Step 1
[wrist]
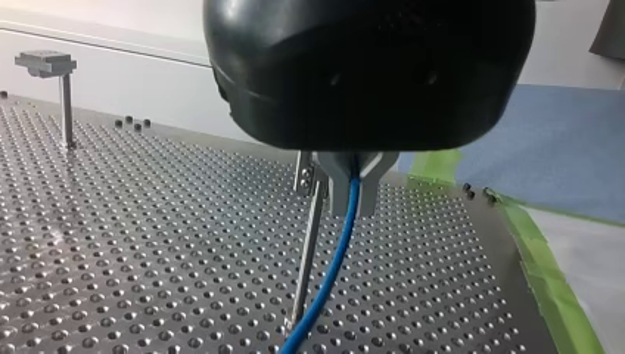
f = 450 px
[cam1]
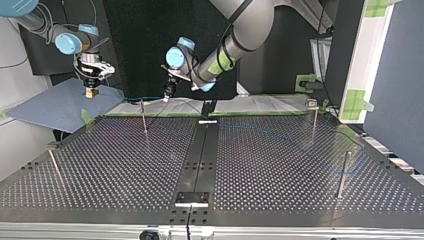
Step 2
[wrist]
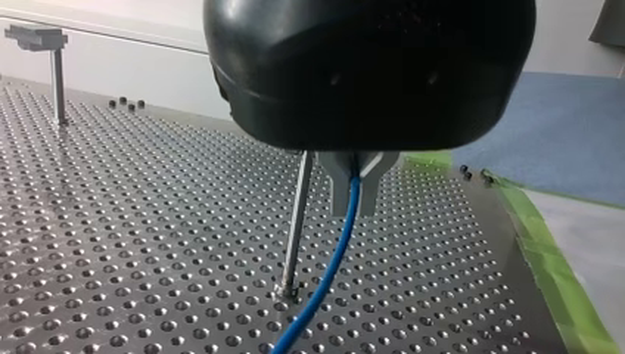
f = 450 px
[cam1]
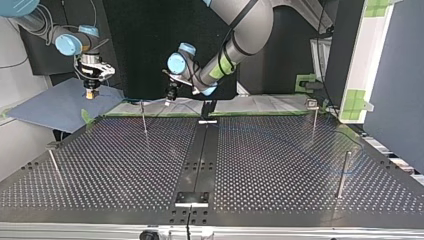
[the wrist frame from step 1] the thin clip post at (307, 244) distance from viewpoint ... 298 mm.
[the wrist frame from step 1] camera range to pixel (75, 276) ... 334 mm.
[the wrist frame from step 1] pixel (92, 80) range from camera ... 1190 mm.
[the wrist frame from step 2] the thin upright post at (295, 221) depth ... 294 mm.
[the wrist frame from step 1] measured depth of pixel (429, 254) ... 458 mm.
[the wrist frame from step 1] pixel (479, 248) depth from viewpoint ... 492 mm.
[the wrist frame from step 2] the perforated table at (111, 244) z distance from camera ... 337 mm.
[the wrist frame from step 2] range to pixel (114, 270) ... 312 mm.
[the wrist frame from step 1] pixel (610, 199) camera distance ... 751 mm.
